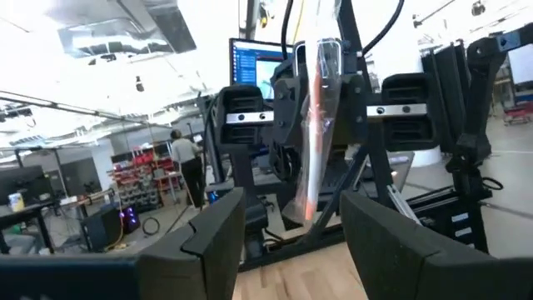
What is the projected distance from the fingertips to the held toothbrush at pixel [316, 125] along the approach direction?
Approximately 7.8 centimeters.

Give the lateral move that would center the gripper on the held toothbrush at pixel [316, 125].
Approximately 2.1 centimeters to the right.

